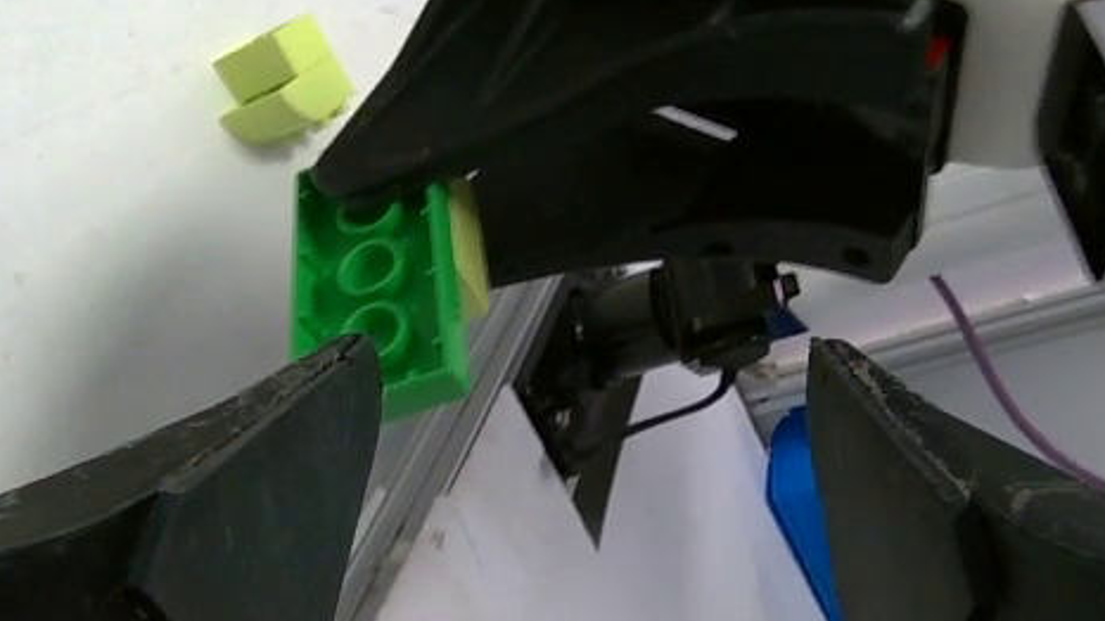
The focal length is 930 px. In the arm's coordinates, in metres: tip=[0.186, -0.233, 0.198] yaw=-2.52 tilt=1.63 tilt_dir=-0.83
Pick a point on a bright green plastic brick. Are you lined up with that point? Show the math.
Bright green plastic brick: at (373, 276)
Spot straight below the gripper: (408, 414)
Gap right in the image ≈ -0.006 m
Gap up in the image ≈ 0.034 m
Image right, in the arm's axes = (cos(yaw), sin(yaw)) = (cos(-2.52), sin(-2.52)) = (-0.813, -0.582)
Image up, in the arm's axes = (-sin(yaw), cos(yaw)) = (0.582, -0.813)
Move = gap right * image right + gap up * image up = -0.006 * (-0.813, -0.582) + 0.034 * (0.582, -0.813) = (0.025, -0.024) m
Target = tip + move = (0.186, -0.233) + (0.025, -0.024) = (0.211, -0.257) m
Distance to move = sqrt(0.025^2 + (-0.024)^2) = 0.035 m
Lined up (within 0.02 m)? 0.035 >= 0.02, so no
